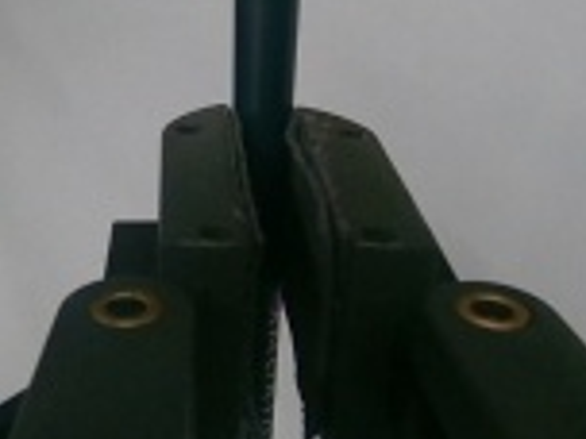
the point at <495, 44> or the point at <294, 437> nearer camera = the point at <294, 437>
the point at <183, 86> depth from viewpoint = 24.1 cm
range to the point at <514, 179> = 21.0 cm
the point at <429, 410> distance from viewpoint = 7.4 cm
